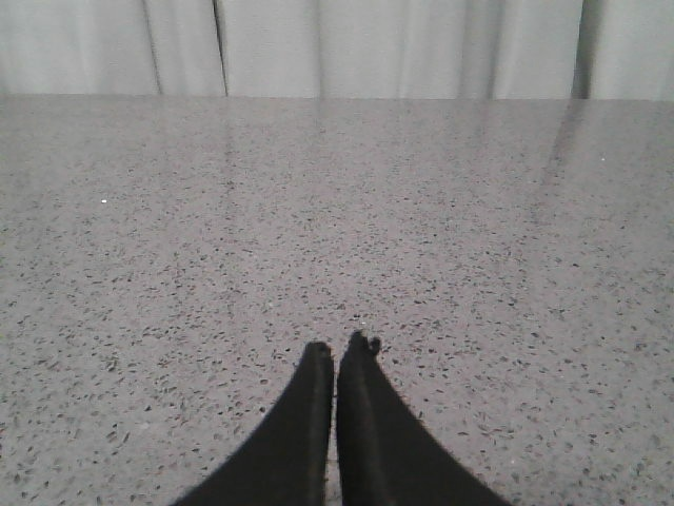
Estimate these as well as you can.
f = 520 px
The spot at [34, 195] or the spot at [1, 302]: which one is nearer the camera?
the spot at [1, 302]
camera to the spot at [436, 287] distance pls
Answer in metres.
0.264 m
I want to know how far the spot at [255, 477] is from the camera. Answer in metres.
0.066 m
Less than 0.9 m between the lens and the spot at [301, 40]? Return a boolean.
true
The spot at [539, 180] is how far from the camera? Answer in metres.
0.391 m
